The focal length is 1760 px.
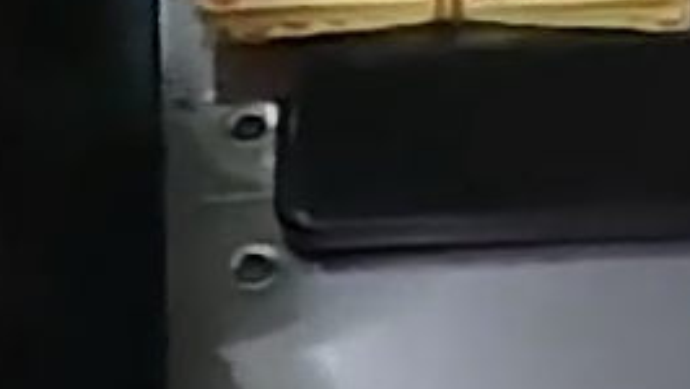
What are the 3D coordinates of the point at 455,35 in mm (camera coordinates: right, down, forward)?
(39, -56, 612)

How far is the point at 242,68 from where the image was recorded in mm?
614

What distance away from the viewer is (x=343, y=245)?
562mm

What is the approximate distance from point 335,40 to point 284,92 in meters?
0.026

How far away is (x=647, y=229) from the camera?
0.561 metres

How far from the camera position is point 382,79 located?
1.994ft

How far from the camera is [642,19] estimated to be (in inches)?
24.19

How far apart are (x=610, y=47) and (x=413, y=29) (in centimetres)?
6.9

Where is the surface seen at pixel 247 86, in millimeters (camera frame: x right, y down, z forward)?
(-34, -38, 617)

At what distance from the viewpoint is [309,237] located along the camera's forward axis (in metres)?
0.558

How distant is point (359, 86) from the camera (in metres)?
0.607

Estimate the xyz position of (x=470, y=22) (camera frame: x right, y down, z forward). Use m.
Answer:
(0.044, -0.061, 0.615)

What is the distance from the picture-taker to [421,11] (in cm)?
61.5

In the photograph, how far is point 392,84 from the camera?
1.991 ft
